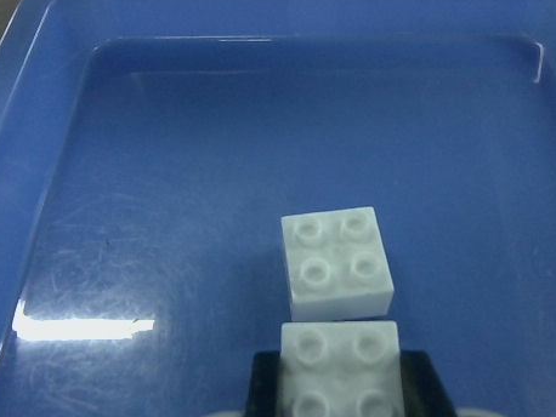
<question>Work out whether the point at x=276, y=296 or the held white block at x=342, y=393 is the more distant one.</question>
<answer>point at x=276, y=296</answer>
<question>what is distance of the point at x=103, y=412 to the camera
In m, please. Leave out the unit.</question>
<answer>0.177</answer>
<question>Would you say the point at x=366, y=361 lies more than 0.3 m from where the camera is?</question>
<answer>no</answer>
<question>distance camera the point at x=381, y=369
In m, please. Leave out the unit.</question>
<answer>0.148</answer>
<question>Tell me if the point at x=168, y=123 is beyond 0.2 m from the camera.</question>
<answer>yes</answer>
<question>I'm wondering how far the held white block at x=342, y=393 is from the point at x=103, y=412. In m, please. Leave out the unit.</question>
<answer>0.077</answer>
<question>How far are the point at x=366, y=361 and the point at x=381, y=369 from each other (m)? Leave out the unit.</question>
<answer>0.004</answer>
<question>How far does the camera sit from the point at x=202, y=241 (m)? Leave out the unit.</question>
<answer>0.210</answer>
